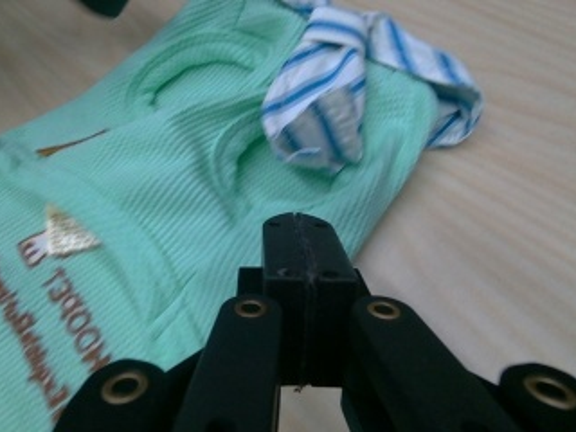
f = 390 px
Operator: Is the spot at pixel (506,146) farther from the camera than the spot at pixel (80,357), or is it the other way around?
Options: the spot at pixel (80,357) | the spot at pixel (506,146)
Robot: the spot at pixel (506,146)
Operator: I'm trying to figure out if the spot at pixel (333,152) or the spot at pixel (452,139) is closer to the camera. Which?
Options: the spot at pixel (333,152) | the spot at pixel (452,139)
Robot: the spot at pixel (333,152)
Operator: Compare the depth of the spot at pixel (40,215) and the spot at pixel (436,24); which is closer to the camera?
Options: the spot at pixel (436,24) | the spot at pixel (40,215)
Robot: the spot at pixel (40,215)
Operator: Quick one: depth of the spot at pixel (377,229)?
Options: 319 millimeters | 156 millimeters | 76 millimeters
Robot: 156 millimeters
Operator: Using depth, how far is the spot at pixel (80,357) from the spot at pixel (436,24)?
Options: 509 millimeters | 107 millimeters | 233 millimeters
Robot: 233 millimeters
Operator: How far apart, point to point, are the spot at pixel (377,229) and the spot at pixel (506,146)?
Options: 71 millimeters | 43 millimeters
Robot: 71 millimeters
